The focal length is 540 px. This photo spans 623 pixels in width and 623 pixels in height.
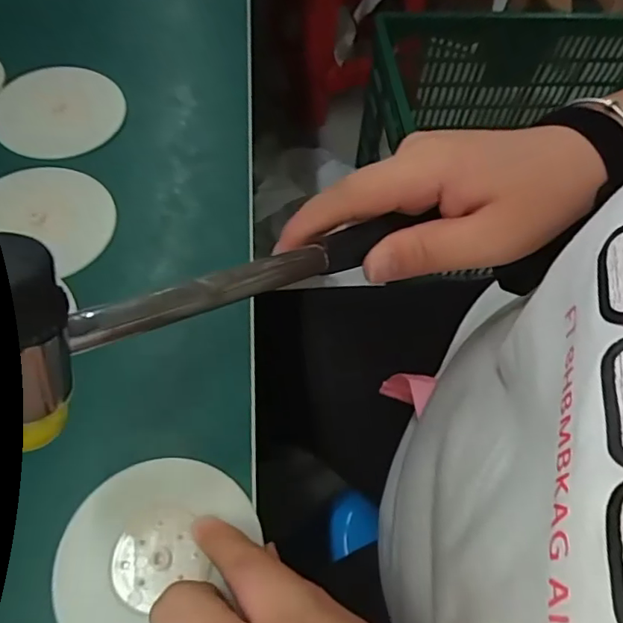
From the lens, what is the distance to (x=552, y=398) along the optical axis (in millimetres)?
183

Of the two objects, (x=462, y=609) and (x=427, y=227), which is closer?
(x=462, y=609)

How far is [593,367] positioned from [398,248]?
0.10m

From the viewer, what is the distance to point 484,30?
1067 millimetres

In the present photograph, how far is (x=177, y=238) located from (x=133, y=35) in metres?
0.21

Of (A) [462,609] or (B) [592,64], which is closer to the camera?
(A) [462,609]

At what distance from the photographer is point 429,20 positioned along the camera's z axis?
1039 millimetres

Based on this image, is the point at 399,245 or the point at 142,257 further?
the point at 142,257

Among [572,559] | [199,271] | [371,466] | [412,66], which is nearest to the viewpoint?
[572,559]

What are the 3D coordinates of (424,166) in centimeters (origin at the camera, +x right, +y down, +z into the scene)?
(5.0, -6.4, 23.8)

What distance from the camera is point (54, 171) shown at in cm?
34.5

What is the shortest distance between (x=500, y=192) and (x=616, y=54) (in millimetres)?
1181

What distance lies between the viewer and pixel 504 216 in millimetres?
233

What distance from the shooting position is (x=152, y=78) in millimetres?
402

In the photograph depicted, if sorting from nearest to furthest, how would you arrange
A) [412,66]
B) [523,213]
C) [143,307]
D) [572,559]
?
[572,559]
[143,307]
[523,213]
[412,66]

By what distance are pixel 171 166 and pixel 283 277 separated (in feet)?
0.62

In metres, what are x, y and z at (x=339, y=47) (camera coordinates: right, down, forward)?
(0.064, -0.616, 1.247)

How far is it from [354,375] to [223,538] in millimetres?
362

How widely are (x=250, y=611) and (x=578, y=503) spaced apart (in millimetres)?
116

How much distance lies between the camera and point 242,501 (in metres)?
0.26

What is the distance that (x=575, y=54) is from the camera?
3.722 ft

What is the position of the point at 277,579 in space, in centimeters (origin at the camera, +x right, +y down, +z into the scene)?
(-1.2, 9.7, 19.7)

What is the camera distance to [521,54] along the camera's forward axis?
1129 mm
